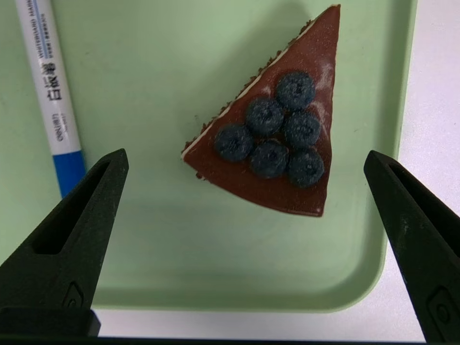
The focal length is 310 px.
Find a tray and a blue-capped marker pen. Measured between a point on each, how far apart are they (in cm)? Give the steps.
Tray: pixel (210, 253), depth ≈ 19.5 cm
Blue-capped marker pen: pixel (44, 53), depth ≈ 15.8 cm
Gap across the image ≈ 13.9 cm
Depth gap = 19.5 − 15.8 = 3.7 cm
Distance = √(gap across the image² + depth gap²) = √(13.9² + 3.7²) = 14.4 cm
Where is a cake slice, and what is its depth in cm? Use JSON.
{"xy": [259, 152], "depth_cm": 13.1}
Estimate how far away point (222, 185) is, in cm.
14.1
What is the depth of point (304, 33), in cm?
13.1
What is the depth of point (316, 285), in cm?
19.8
